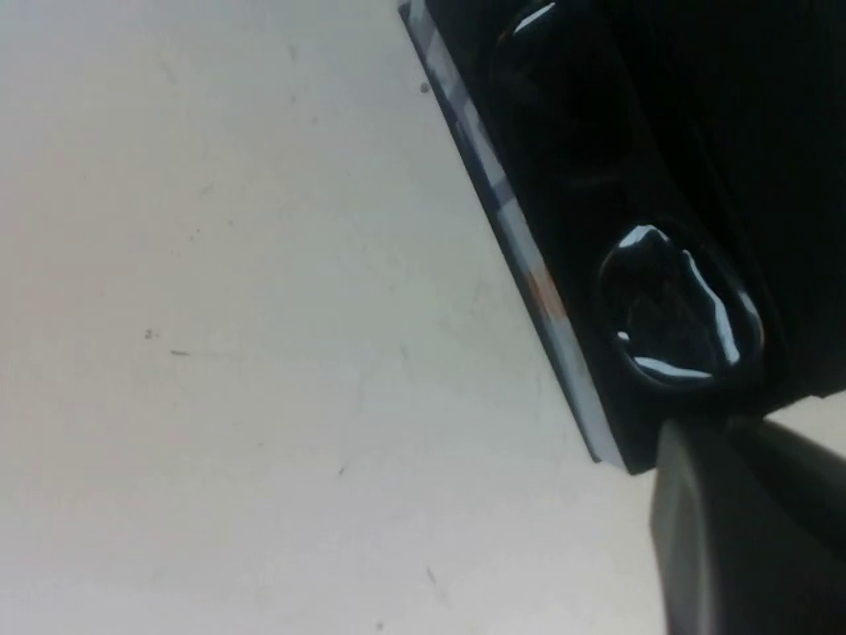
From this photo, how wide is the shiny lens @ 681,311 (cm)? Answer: 4.1 cm
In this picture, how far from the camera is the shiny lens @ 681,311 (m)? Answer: 0.245 m
